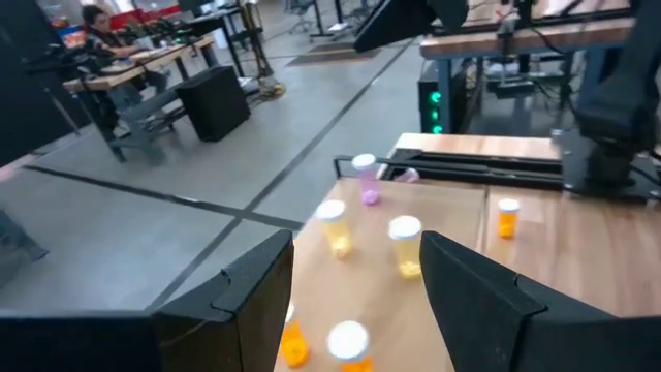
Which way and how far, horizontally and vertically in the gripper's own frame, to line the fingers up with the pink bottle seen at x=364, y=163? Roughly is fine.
In the gripper's own frame, pointing the fingers straight at the pink bottle seen at x=364, y=163 calls for a shift of 3 centimeters to the right and 5 centimeters down.

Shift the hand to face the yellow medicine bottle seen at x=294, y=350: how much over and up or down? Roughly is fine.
Needs 4 centimeters to the left and 16 centimeters down to point at the yellow medicine bottle seen at x=294, y=350.

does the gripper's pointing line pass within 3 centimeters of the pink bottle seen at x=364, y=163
No.

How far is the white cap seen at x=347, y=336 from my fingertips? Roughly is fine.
About 14 centimeters straight-line.

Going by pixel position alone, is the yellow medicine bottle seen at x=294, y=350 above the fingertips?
No.

